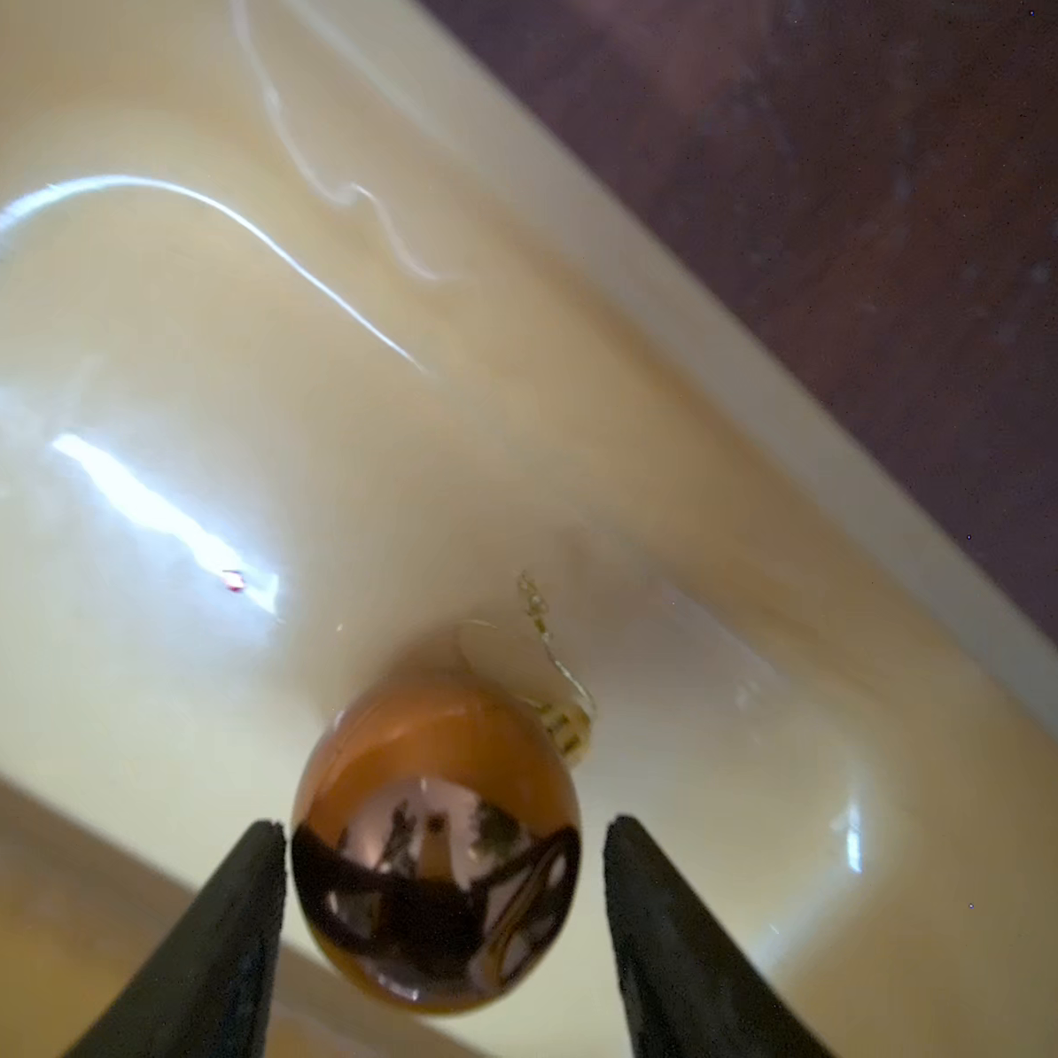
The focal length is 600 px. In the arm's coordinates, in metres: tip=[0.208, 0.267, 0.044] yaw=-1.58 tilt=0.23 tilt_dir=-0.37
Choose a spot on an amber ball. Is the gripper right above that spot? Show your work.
Amber ball: at (436, 851)
Going straight down, the gripper lands at: (453, 857)
Gap right in the image ≈ -0.003 m
Gap up in the image ≈ 0.010 m
Image right, in the arm's axes = (cos(yaw), sin(yaw)) = (cos(-1.58), sin(-1.58)) = (-0.009, -1.000)
Image up, in the arm's axes = (-sin(yaw), cos(yaw)) = (1.000, -0.009)
Move = gap right × image right + gap up × image up = -0.003 × (-0.009, -1.000) + 0.010 × (1.000, -0.009) = (0.010, 0.003) m
Goal = tip + move = (0.208, 0.267) + (0.010, 0.003) = (0.218, 0.270) m
Length of the move = √(0.010² + 0.003²) = 0.010 m
Lined up (within 0.02 m)? 0.010 < 0.02, so yes
